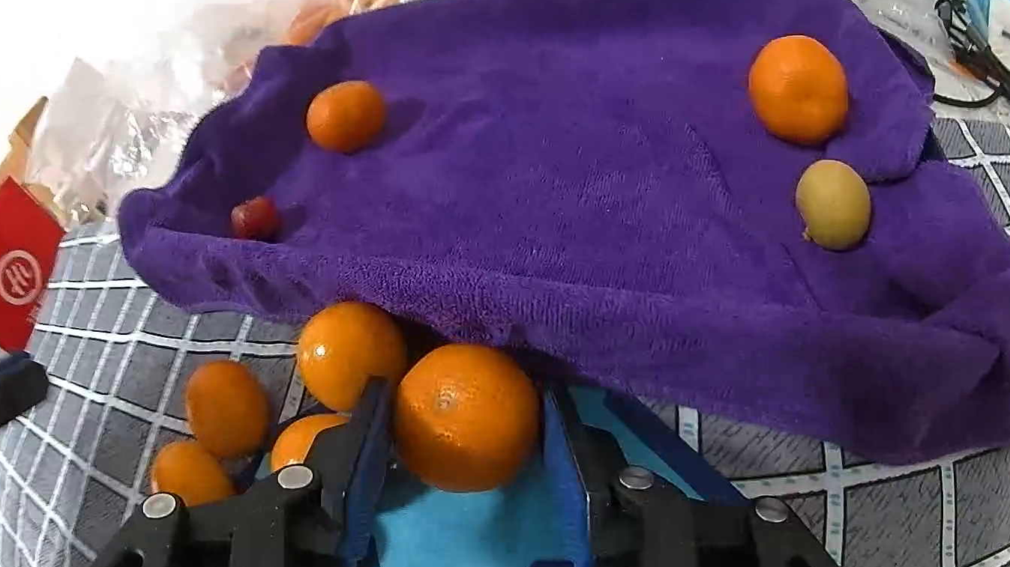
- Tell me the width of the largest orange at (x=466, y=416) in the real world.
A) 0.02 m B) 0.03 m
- B
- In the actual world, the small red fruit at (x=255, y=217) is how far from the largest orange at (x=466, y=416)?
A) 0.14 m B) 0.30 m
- A
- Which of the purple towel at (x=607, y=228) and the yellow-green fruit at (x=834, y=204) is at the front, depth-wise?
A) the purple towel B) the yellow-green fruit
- B
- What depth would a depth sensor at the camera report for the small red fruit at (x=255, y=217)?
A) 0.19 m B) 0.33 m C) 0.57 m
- A
